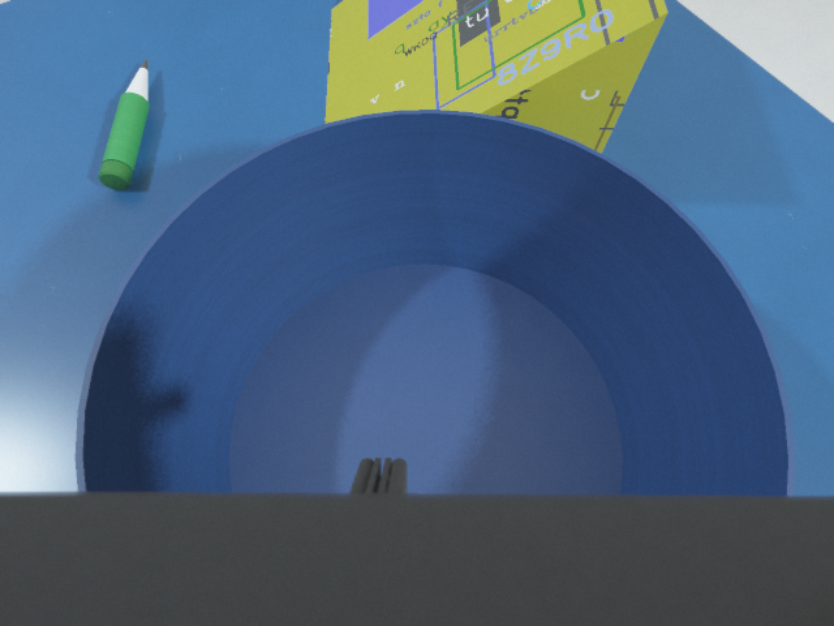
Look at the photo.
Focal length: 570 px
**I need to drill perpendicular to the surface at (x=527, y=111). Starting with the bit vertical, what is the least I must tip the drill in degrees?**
90

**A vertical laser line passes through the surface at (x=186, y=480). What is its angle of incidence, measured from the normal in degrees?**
73

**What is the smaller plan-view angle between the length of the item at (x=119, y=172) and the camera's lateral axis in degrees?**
89

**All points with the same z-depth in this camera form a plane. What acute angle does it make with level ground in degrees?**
26

